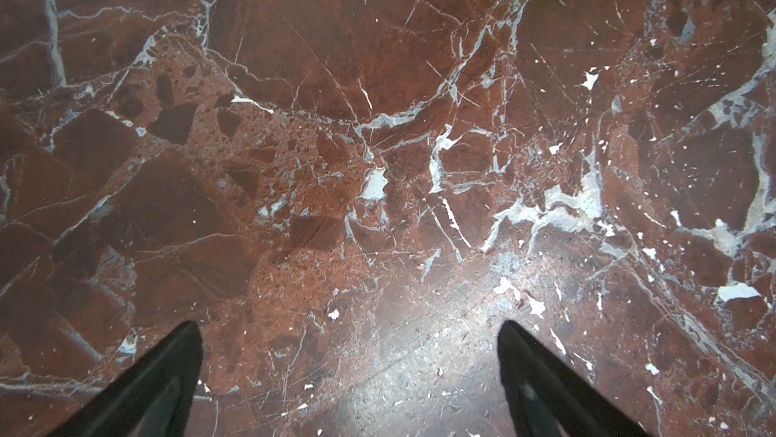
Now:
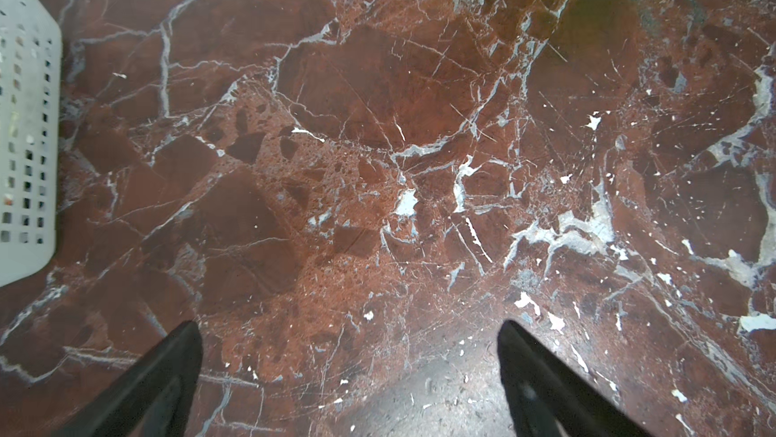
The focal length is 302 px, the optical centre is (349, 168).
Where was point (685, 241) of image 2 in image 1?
[674, 212]
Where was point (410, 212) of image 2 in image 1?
[379, 196]
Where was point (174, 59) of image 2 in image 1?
[64, 5]
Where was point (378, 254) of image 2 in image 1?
[343, 245]
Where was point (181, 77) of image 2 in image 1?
[76, 31]
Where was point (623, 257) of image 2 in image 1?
[610, 233]
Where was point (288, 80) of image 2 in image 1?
[222, 32]
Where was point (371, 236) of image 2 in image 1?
[334, 226]
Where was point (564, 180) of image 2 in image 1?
[553, 150]
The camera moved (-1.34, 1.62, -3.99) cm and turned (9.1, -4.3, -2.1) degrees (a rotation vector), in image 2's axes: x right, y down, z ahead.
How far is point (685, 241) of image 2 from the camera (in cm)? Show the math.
In image 1: (674, 212)
Lens distortion: small
Corrected for the turn = (674, 212) rotated by (-9.1, 4.3, 2.1) degrees = (740, 284)
Parallax in x = 740 - 685 = 55 px
Pixels from centre = 740 - 349 = 391 px
Depth = (focal length * move right - pixels from centre * move ahead) / parallax = (302 * (-1.34) - 391 * (-3.99)) / 55 = (-404.68 - (-1560.09)) / 55 = 1155.41 / 55 = 21.0 cm
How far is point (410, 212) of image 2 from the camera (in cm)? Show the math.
In image 1: (379, 196)
Lens distortion: small
Corrected for the turn = (379, 196) rotated by (-9.1, 4.3, 2.1) degrees = (401, 248)
Parallax in y = 248 - 212 = 36 px
Pixels from centre = 248 - 168 = 80 px
Depth = (focal length * move down - pixels from centre * move ahead) / parallax = (302 * 1.62 - 80 * (-3.99)) / 36 = (489.24 - (-319.2)) / 36 = 808.44 / 36 = 22.5 cm
